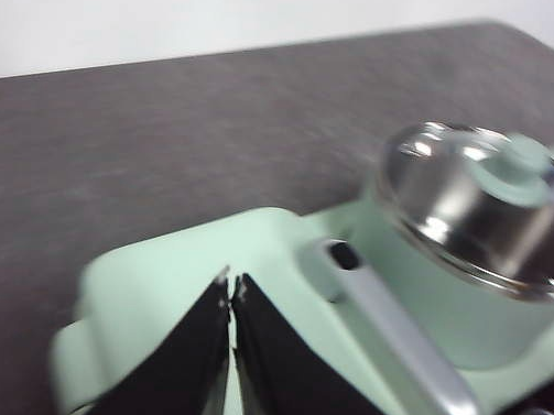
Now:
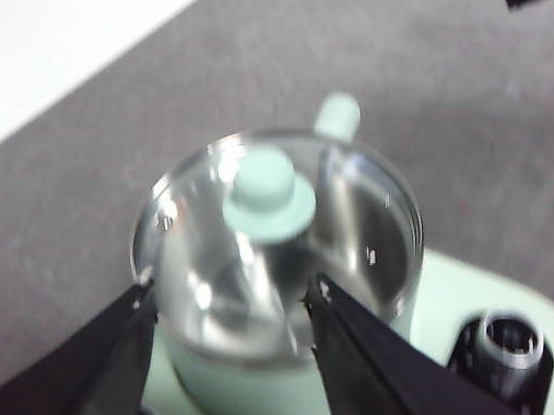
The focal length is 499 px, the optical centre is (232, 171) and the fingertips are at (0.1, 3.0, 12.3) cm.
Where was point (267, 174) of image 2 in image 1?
[532, 156]
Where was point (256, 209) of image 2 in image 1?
[500, 174]
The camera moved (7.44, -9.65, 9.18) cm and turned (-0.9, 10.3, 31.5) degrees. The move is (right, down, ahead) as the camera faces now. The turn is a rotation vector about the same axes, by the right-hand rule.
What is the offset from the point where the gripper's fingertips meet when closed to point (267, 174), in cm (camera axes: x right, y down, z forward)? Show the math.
In image 1: (532, 156)
Lens distortion: small
With the camera's turn undone = (532, 156) rotated by (0.9, -10.3, -31.5) degrees = (377, 30)
Shift in y = 30 - 174 = -144 px
Pixels from centre = 30 - 171 = -141 px
Depth = (focal length * move down - pixels from centre * move ahead) / shift = (499 * (-9.65) - (-141) * 9.18) / (-144) = (-4815.35 - (-1294.38)) / (-144) = -3520.97 / (-144) = 24.5 cm
Right of the camera = (x - centre x) * depth / focal length = (267 - 232) * 24.5 / 499 = 1.7 cm
Down from the camera = (y - centre y) * depth / focal length = (174 - 171) * 24.5 / 499 = 0.1 cm
From the fingertips = (right, down, depth) - fingertips = (1.7, 0.1, 24.5) - (0.1, 3.0, 12.3) = (1.6, -2.9, 12.2) cm
Would closing now pinch that exact spot? no
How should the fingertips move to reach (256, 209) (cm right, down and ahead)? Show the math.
In image 1: (500, 174)
Lens distortion: small
With the camera's turn undone = (500, 174) rotated by (0.9, -10.3, -31.5) degrees = (362, 59)
Shift in y = 59 - 209 = -150 px
Pixels from centre = 59 - 171 = -112 px
Depth = (focal length * move down - pixels from centre * move ahead) / shift = (499 * (-9.65) - (-112) * 9.18) / (-150) = (-4815.35 - (-1028.16)) / (-150) = -3787.19 / (-150) = 25.2 cm
Right of the camera = (x - centre x) * depth / focal length = (256 - 232) * 25.2 / 499 = 1.2 cm
Down from the camera = (y - centre y) * depth / focal length = (209 - 171) * 25.2 / 499 = 1.9 cm
From the fingertips = (right, down, depth) - fingertips = (1.2, 1.9, 25.2) - (0.1, 3.0, 12.3) = (1.1, -1.1, 12.9) cm
Would closing now pinch that exact spot? no
